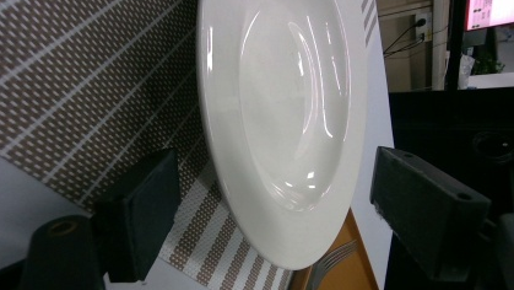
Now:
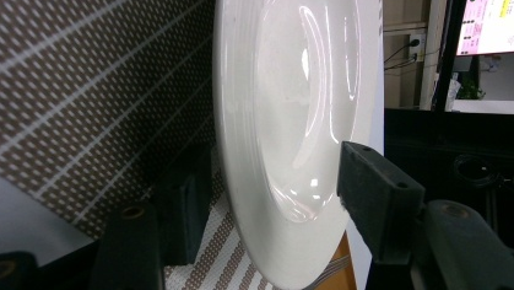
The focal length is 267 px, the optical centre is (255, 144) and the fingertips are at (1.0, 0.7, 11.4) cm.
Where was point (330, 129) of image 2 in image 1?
[324, 124]
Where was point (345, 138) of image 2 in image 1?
[340, 132]
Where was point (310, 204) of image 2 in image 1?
[307, 194]
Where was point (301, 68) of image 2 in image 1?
[296, 66]
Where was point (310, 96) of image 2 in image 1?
[305, 94]
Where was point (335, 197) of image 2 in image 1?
[335, 189]
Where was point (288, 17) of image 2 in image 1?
[274, 25]
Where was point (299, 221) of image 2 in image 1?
[297, 210]
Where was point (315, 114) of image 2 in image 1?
[310, 111]
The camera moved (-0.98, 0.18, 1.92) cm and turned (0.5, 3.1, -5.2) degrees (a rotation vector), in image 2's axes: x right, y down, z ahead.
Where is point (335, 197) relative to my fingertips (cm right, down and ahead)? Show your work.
Match in image 1: (335, 189)
Lens distortion: small
Corrected for the turn = (335, 189) rotated by (-0.5, -3.1, 5.2) degrees = (315, 197)
Parallax in x = 315 - 335 = -20 px
Pixels from centre = 315 - 255 = 60 px
Depth = (focal length * move right - pixels from centre * move ahead) / parallax = (267 * (-0.98) - 60 * 1.92) / (-20) = (-261.66 - 115.2) / (-20) = -376.86 / (-20) = 18.8 cm
Right of the camera = (x - centre x) * depth / focal length = (335 - 255) * 18.8 / 267 = 5.6 cm
Down from the camera = (y - centre y) * depth / focal length = (197 - 144) * 18.8 / 267 = 3.7 cm
Offset = (right, down, depth) - fingertips = (5.6, 3.7, 18.8) - (1.0, 0.7, 11.4) = (4.6, 3.0, 7.4) cm
Between the fingers? no
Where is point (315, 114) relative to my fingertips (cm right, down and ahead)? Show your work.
Match in image 1: (310, 111)
Lens distortion: small
Corrected for the turn = (310, 111) rotated by (-0.5, -3.1, 5.2) degrees = (298, 118)
Parallax in x = 298 - 315 = -17 px
Pixels from centre = 298 - 255 = 43 px
Depth = (focal length * move right - pixels from centre * move ahead) / parallax = (267 * (-0.98) - 43 * 1.92) / (-17) = (-261.66 - 82.56) / (-17) = -344.22 / (-17) = 20.2 cm
Right of the camera = (x - centre x) * depth / focal length = (315 - 255) * 20.2 / 267 = 4.5 cm
Down from the camera = (y - centre y) * depth / focal length = (114 - 144) * 20.2 / 267 = -2.3 cm
Offset = (right, down, depth) - fingertips = (4.5, -2.3, 20.2) - (1.0, 0.7, 11.4) = (3.5, -3.0, 8.8) cm
Between the fingers? no
